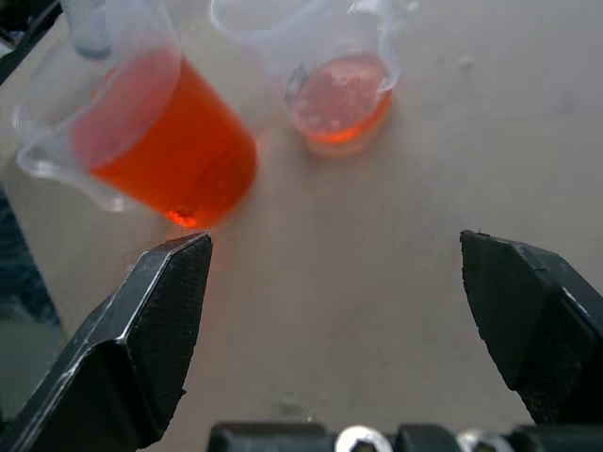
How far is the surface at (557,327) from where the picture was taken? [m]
about 0.065 m
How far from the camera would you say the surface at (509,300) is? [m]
about 0.078 m
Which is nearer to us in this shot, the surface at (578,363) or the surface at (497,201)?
the surface at (578,363)
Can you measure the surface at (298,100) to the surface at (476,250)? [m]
about 0.158 m
